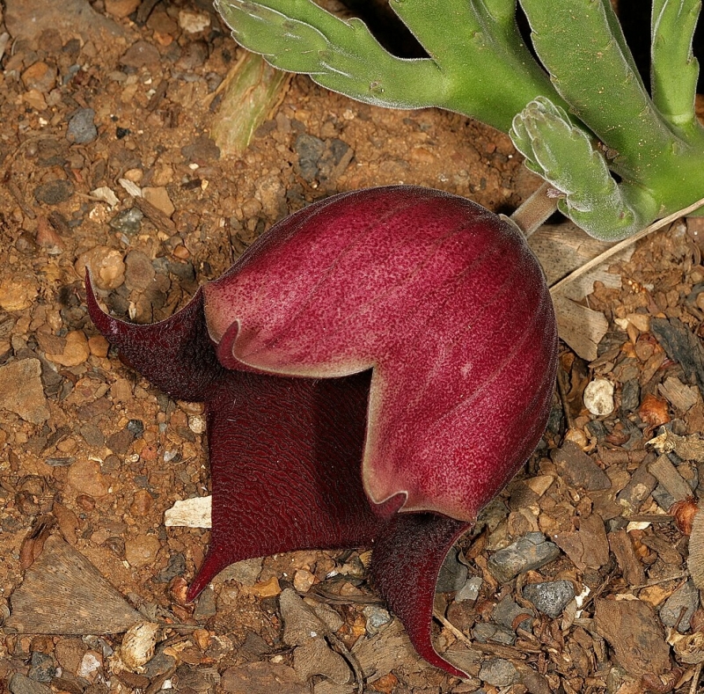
Input: Say which is more distant from the camera: the spot at pixel <471, 325> or the gray stone at pixel <522, 557>.
Output: the gray stone at pixel <522, 557>
Input: Guess how far the wood chip at pixel <67, 597> is from the lens. I need it in meters. No need to be exact.
Output: approximately 0.25 metres
Input: So how far away from us is the white stone chip at pixel <190, 513> in this picture? I need it in meters. No need to be exact.
Output: approximately 0.25 metres
